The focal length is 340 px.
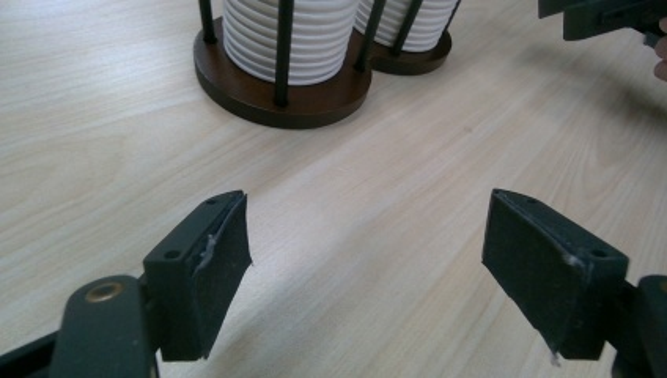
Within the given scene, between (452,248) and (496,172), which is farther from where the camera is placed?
(496,172)

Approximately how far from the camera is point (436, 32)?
0.242 m

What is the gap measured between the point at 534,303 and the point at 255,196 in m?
0.115

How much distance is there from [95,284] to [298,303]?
0.257ft

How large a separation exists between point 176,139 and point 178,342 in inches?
4.77

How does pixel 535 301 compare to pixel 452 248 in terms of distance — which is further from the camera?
pixel 452 248

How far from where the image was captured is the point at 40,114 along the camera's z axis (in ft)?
0.513

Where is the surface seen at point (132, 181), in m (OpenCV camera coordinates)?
(-0.087, -0.003, 0.146)

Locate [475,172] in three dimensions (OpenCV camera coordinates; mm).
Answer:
(83, -10, 200)

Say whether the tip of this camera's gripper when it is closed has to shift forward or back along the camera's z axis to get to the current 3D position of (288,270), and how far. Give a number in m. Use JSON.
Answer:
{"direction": "forward", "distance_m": 0.025}

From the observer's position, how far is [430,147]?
20.4 centimetres

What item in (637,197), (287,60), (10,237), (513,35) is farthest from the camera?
(513,35)

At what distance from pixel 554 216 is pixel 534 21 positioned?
0.391 m

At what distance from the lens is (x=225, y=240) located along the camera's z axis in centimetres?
8.0

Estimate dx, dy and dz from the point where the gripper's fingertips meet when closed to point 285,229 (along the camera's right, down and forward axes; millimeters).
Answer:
(-31, 10, 35)

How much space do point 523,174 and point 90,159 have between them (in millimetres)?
230

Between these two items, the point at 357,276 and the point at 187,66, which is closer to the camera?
the point at 357,276

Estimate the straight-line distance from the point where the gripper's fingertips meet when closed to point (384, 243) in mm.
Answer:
48

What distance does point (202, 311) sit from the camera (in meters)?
0.068

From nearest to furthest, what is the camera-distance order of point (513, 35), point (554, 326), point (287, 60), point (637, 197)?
point (554, 326)
point (287, 60)
point (637, 197)
point (513, 35)

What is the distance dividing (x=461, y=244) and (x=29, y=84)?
22.5 centimetres

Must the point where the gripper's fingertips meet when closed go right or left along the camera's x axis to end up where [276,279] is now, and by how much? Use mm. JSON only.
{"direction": "left", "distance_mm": 32}

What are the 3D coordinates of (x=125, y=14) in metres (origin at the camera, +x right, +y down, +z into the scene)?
(-0.133, -0.111, 0.215)

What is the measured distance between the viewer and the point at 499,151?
0.711ft

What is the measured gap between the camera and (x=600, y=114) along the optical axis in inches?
11.01

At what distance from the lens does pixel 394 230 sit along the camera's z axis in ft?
0.530

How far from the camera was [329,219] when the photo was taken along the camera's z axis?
157 mm
